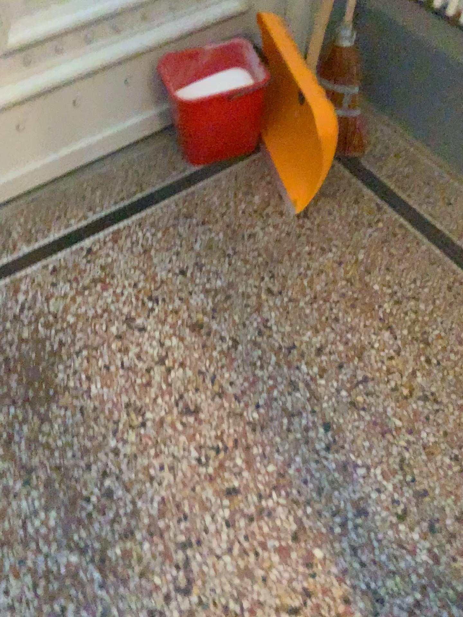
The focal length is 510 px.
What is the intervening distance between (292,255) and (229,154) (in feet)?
1.37

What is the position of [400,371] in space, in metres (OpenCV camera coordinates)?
(0.42, 0.17, 1.27)

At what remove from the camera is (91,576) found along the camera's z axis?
1040 mm

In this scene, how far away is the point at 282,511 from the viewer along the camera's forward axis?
1.10 m

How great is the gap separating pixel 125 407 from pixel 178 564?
0.37 m

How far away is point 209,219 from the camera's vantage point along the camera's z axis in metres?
1.55

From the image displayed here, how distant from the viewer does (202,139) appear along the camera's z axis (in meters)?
1.58

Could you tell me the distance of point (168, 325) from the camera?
1.35 meters

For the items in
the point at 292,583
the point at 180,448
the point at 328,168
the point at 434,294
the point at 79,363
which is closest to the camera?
the point at 292,583

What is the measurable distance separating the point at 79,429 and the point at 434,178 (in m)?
1.28

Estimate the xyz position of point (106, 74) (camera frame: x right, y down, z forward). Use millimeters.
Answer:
(-360, -659, 1479)

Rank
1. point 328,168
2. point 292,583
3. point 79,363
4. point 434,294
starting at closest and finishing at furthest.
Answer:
point 292,583 → point 79,363 → point 434,294 → point 328,168

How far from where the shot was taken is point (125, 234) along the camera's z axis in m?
1.52

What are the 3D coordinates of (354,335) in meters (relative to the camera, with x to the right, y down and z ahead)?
(0.32, 0.09, 1.33)

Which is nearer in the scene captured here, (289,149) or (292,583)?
(292,583)

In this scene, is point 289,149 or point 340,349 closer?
point 340,349

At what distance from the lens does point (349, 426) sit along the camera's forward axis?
3.92 feet

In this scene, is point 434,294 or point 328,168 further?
point 328,168

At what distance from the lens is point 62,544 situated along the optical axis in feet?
3.52

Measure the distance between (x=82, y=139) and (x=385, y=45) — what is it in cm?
100

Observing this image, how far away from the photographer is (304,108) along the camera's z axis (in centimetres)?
153

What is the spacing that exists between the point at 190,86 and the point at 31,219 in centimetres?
65

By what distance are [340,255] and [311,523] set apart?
2.39ft
